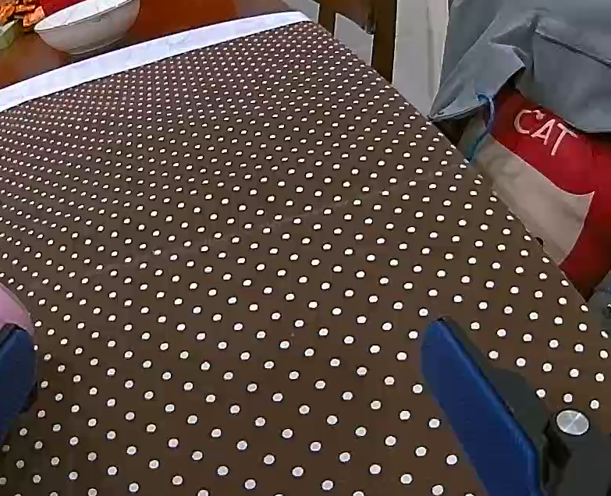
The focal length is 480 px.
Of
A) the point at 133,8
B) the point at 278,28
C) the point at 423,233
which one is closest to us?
the point at 423,233

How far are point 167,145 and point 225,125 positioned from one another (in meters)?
0.046

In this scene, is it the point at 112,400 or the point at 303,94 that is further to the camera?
the point at 303,94

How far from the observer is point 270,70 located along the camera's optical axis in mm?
419

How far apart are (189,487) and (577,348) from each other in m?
0.160

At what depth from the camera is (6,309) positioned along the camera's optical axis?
17.0 centimetres

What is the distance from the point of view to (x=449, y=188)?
0.859 ft

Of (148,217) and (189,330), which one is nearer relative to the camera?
(189,330)

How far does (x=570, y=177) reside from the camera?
1.390 feet

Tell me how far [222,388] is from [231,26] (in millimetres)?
480

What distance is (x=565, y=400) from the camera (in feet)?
0.529

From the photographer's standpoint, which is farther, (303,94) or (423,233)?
(303,94)

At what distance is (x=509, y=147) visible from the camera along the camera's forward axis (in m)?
0.490

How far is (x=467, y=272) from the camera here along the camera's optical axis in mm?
217

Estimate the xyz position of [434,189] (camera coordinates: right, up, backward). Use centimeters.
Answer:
(7.3, 3.1, -26.3)

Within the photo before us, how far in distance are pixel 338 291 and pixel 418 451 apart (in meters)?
0.085

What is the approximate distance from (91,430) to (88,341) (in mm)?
50

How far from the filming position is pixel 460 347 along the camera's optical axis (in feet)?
0.334

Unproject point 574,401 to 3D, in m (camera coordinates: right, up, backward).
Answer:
(0.106, -0.061, -0.160)

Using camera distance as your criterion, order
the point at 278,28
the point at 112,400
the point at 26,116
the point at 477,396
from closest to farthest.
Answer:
the point at 477,396, the point at 112,400, the point at 26,116, the point at 278,28

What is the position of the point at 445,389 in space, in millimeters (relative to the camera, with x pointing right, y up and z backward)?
(33, -33, -106)

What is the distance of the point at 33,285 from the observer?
0.800 ft

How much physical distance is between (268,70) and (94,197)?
0.677 feet
